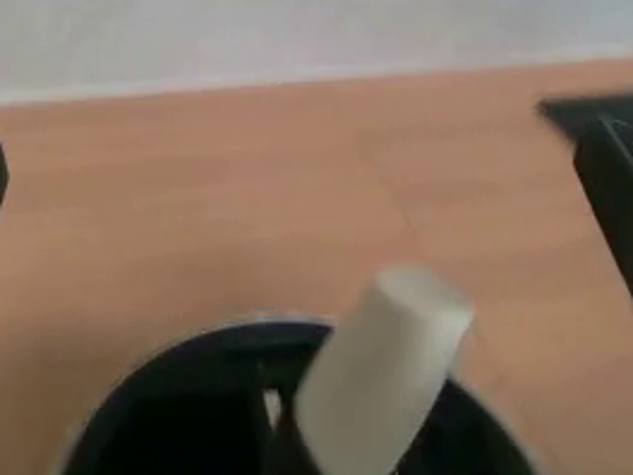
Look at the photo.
depth at the point at 437,159	714 millimeters.
the point at 298,17 to the point at 231,25 dist	68 millimeters.
sensor-to-point at 63,401 distance	447 millimeters.
viewer distance to the point at 588,75	898 millimeters.
depth to the point at 231,25	711 millimeters.
the point at 195,212 depth	591 millimeters.
the point at 298,17 camera depth	736 millimeters.
distance between the point at 588,75 and the point at 442,87	197 millimeters.
